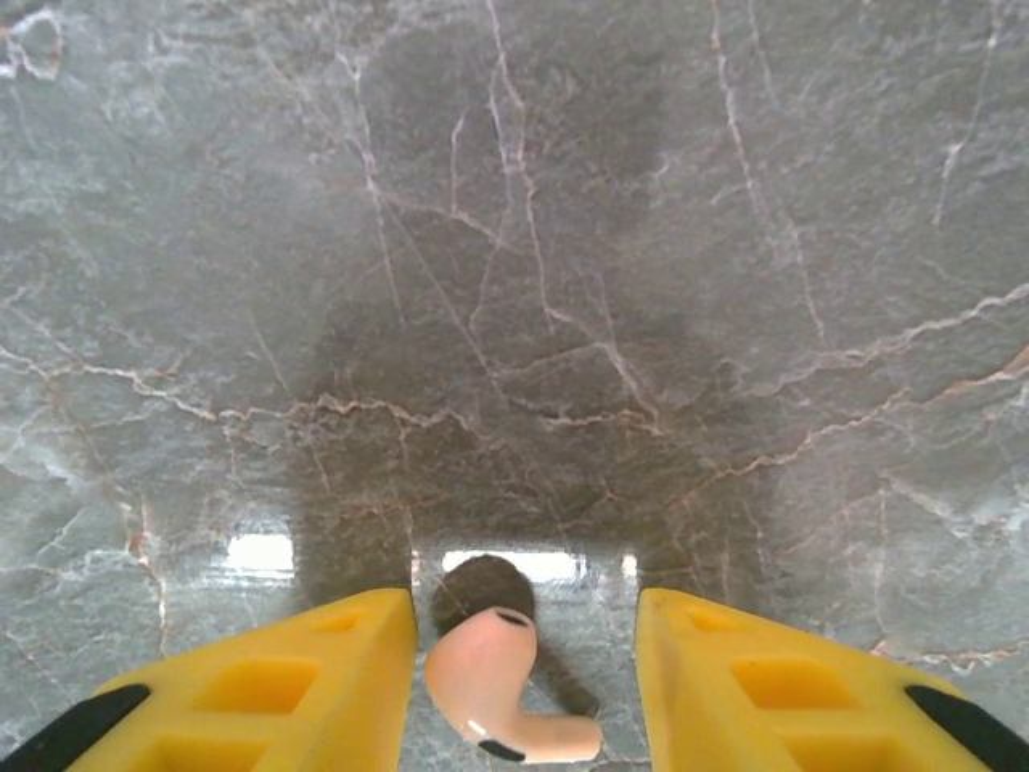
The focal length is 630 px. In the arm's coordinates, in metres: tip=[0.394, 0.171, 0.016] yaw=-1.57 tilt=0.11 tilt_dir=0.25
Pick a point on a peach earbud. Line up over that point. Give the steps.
Peach earbud: at (479, 663)
Where the gripper would land: (523, 617)
Gap right in the picture ≈ -0.005 m
Gap up in the picture ≈ -0.002 m
Picture right, in the arm's axes = (cos(yaw), sin(yaw)) = (cos(-1.57), sin(-1.57)) = (0.001, -1.000)
Picture up, in the arm's axes = (-sin(yaw), cos(yaw)) = (1.000, 0.001)
Move = gap right × picture right + gap up × picture up = -0.005 × (0.001, -1.000) + (-0.002) × (1.000, 0.001) = (-0.002, 0.005) m
Goal = tip + move = (0.394, 0.171) + (-0.002, 0.005) = (0.392, 0.176) m
Length of the move = √((-0.002)² + 0.005²) = 0.005 m
Lined up before the move (within 0.02 m)? 0.005 < 0.02, so yes
